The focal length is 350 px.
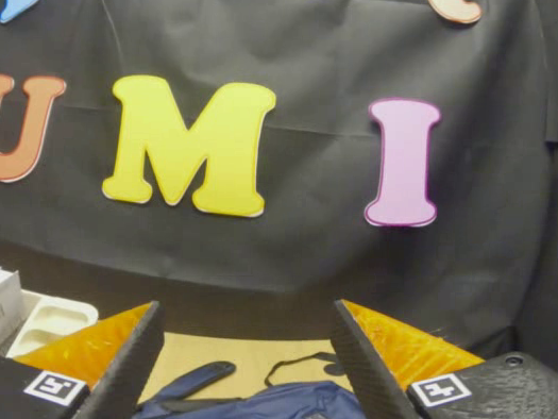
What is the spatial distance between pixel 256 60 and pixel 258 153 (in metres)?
0.241

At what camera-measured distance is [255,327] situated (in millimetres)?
776

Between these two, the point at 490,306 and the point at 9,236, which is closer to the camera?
the point at 9,236

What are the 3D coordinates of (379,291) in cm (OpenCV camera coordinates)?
(24.1, 22.2, 78.8)

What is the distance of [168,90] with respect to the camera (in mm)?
694

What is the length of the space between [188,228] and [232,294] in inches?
7.46

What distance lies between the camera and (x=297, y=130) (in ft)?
2.367

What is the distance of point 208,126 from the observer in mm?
704

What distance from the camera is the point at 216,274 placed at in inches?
28.91

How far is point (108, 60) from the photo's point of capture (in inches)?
26.79

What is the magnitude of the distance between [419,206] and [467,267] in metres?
0.247

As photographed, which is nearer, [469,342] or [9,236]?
[9,236]

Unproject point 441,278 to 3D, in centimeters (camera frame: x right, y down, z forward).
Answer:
(40.8, 19.9, 79.7)

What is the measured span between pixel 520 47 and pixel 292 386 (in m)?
1.123

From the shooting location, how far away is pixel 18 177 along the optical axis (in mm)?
636

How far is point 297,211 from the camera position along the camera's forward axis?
73.2cm

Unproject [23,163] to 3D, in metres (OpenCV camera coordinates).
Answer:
(-0.577, -0.108, 0.636)

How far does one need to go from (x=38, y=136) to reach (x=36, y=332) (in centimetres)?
51.0

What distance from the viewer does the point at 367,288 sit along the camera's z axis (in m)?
0.781

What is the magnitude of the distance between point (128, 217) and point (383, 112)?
0.614 meters
